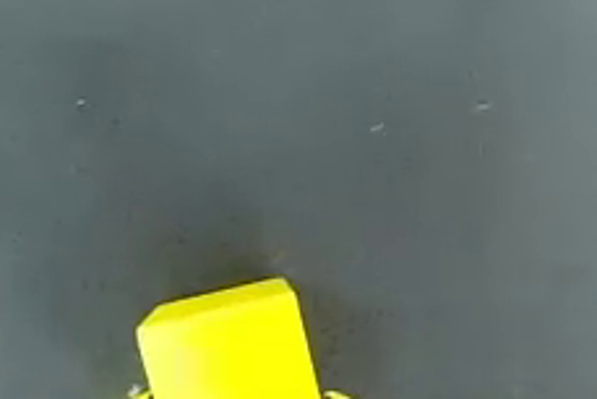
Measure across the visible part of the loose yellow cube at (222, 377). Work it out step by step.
Real size ≈ 3.0 cm
Edges: (150, 394), (310, 357)
Size in the image = √((310 − 150)² + (394 − 357)²) = 164 px
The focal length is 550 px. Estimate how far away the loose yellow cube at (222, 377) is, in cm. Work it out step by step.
Distance from the camera = focal length × real size ÷ size in the image = 550 × 3.0 ÷ 164 = 10.1 cm
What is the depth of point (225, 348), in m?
0.096
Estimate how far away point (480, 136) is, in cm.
12.6
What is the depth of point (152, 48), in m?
0.132
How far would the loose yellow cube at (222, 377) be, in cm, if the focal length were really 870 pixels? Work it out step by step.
Distance from the camera = focal length × real size ÷ size in the image = 870 × 3.0 ÷ 164 = 15.9 cm
